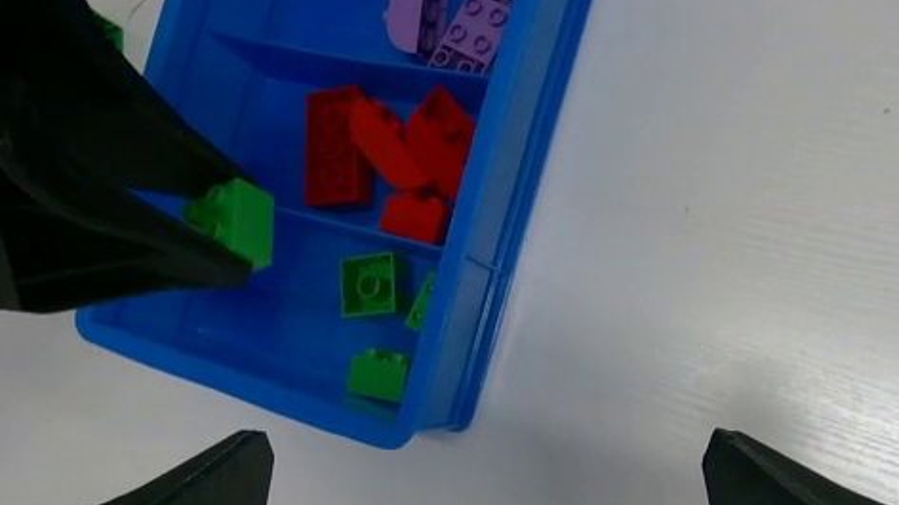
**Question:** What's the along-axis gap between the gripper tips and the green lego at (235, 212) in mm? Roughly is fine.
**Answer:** 143 millimeters

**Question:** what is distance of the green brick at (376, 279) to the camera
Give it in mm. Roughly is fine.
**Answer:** 393 millimeters

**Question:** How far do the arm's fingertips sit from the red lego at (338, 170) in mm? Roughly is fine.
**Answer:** 294 millimeters

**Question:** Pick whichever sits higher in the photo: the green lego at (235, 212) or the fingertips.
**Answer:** the green lego at (235, 212)

